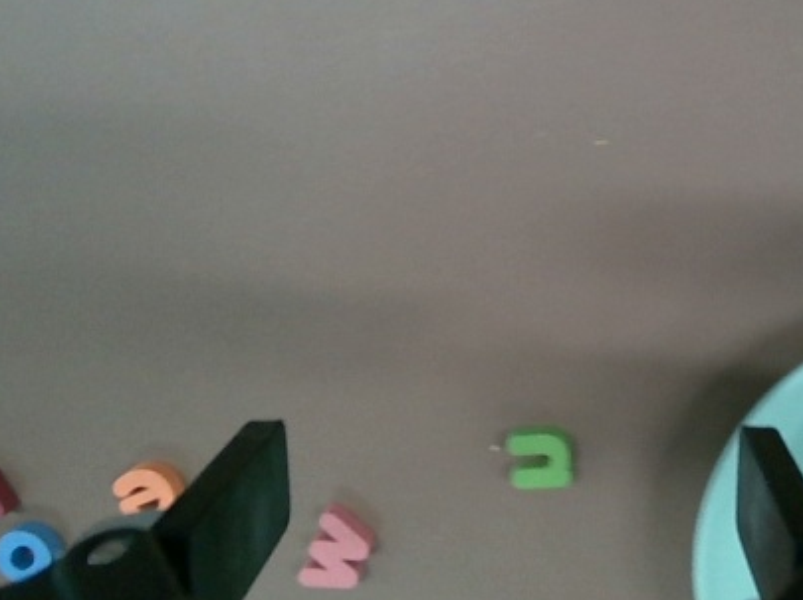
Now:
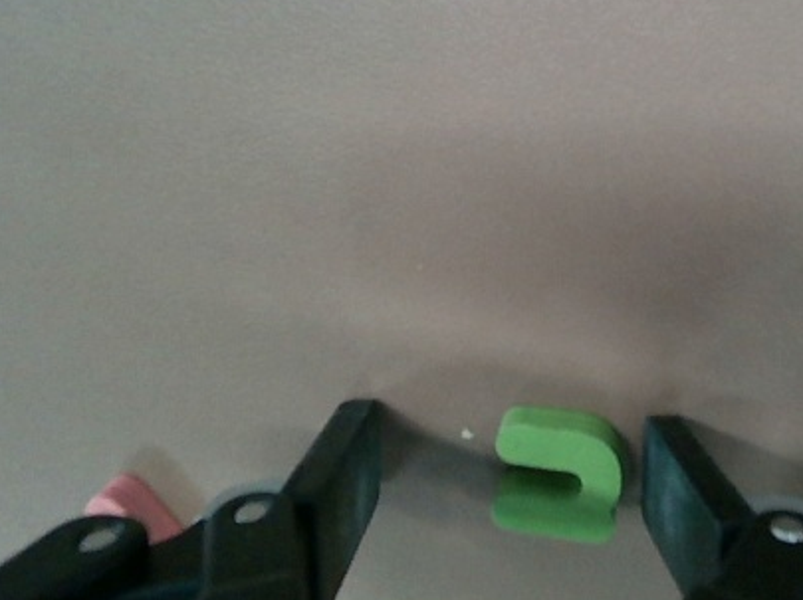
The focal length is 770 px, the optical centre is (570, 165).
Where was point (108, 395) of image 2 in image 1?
[321, 462]
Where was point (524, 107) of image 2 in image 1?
[491, 292]
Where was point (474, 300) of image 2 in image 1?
[486, 382]
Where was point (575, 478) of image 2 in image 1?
[547, 457]
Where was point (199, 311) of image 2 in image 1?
[360, 412]
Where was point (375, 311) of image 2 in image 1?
[442, 396]
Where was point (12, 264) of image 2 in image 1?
[268, 407]
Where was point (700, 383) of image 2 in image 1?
[595, 400]
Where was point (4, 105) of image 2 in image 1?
[257, 334]
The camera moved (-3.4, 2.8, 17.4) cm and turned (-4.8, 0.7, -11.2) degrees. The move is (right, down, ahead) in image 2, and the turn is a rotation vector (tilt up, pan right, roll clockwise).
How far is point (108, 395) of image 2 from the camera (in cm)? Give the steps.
Same point in image 1: (321, 462)
Lens distortion: small
With the camera's turn undone = (321, 462) rotated by (4.8, -0.7, 11.2) degrees = (271, 338)
Shift in x = 271 − 108 = 163 px
Pixels from centre = 271 − 570 = -299 px
Depth = (focal length × move right − pixels from centre × move ahead) / shift = (770 × (-3.4) − (-299) × 17.4) / 163 = (-2618 − (-5202.6)) / 163 = 2584.6 / 163 = 15.9 cm
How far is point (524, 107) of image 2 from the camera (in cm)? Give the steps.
Same point in image 1: (491, 292)
Lens distortion: small
With the camera's turn undone = (491, 292) rotated by (4.8, -0.7, 11.2) degrees = (466, 209)
Shift in y = 209 − 107 = 102 px
Pixels from centre = 209 − 165 = 44 px
Depth = (focal length × move down − pixels from centre × move ahead) / shift = (770 × 2.8 − 44 × 17.4) / 102 = (2156 − 765.6) / 102 = 1390.4 / 102 = 13.6 cm
